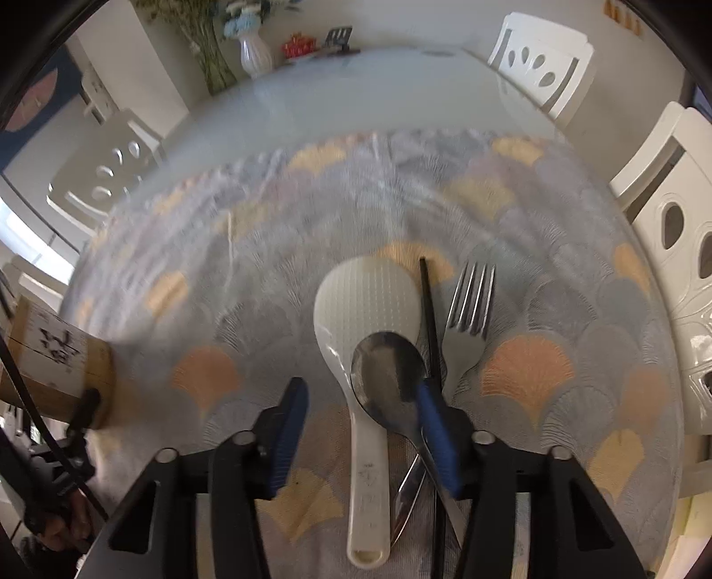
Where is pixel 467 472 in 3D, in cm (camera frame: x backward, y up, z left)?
(-6.4, -4.4, -3.1)

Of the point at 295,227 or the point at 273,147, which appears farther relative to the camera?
the point at 273,147

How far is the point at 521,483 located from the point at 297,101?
51.6 cm

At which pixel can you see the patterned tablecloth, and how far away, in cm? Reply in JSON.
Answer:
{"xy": [556, 286], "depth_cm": 14.7}

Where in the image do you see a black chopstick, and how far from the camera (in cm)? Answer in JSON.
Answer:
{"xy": [431, 320], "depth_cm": 15.4}

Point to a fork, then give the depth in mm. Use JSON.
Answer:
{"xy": [469, 311], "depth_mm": 152}

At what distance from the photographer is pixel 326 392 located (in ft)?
0.49

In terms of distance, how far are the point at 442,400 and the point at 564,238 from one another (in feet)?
0.55

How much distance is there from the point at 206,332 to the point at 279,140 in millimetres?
250

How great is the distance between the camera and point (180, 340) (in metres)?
0.18

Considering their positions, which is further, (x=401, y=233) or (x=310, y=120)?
(x=310, y=120)

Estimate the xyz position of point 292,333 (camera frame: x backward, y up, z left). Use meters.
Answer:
(-0.167, -0.011, 0.039)

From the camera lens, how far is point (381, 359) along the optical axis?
0.411 feet

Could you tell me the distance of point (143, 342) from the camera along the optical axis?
7.32 inches

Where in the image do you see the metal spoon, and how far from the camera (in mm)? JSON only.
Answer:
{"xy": [388, 372], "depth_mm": 123}

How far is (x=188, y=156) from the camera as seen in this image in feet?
1.10

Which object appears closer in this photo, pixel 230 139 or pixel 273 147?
pixel 273 147

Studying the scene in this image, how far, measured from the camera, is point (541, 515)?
0.156 feet

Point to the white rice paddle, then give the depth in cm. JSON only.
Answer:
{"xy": [366, 308], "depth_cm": 16.2}

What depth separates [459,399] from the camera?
0.436ft

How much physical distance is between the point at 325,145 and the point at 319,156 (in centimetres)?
2.1

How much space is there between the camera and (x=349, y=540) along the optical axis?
107mm
